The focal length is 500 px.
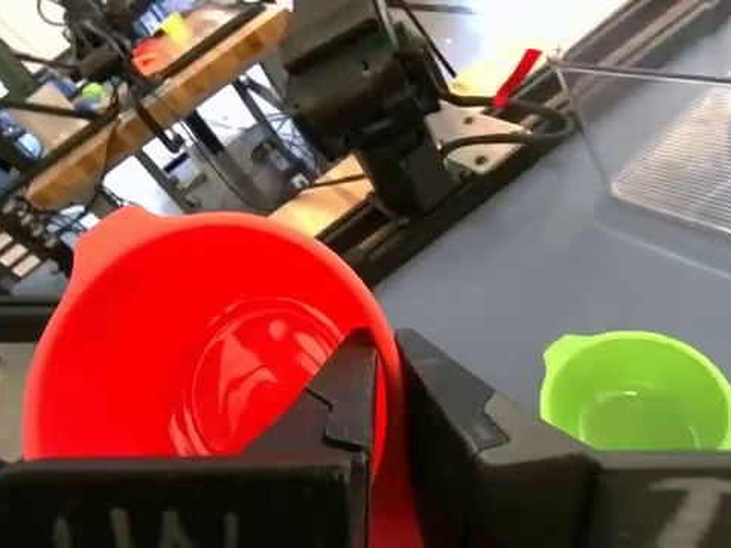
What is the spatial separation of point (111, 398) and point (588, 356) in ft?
0.607

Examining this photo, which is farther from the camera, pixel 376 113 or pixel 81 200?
pixel 81 200

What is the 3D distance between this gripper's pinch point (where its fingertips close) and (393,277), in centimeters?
23.6

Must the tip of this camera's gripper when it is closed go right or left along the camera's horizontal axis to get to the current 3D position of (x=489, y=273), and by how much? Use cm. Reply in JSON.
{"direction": "right", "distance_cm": 7.0}

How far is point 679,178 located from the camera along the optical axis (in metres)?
0.285

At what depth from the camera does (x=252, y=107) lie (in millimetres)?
2392

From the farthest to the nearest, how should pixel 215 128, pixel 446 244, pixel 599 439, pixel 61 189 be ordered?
pixel 215 128
pixel 61 189
pixel 446 244
pixel 599 439

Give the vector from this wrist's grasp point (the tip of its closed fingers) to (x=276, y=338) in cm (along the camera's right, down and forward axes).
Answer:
(-2.9, -0.2, 1.5)

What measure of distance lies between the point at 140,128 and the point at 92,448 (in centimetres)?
113.8

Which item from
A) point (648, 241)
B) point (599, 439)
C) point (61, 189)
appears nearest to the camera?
point (599, 439)

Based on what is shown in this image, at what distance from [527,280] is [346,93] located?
151 mm

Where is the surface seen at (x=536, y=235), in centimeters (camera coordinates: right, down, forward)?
(10.6, -2.4, 31.2)

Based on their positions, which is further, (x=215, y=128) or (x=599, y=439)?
(x=215, y=128)

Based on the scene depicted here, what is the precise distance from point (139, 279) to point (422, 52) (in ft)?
0.795

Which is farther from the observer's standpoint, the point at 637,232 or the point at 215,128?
the point at 215,128

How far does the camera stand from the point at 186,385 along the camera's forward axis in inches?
4.91

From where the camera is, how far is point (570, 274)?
28.2cm

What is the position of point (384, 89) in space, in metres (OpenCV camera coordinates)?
(0.011, -0.106, 0.285)

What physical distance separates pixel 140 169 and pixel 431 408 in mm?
2515

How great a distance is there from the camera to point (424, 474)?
0.264 feet

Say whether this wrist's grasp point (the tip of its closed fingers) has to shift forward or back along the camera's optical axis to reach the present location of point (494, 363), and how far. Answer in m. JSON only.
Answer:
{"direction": "forward", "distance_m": 0.157}

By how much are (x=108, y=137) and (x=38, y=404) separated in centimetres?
114.6

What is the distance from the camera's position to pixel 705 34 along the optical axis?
0.361 m

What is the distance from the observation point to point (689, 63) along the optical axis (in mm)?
349

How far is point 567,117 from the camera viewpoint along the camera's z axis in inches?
13.48

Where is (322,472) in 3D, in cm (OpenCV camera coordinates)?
(-0.3, 1.4, 3.5)

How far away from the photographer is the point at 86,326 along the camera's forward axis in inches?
4.14
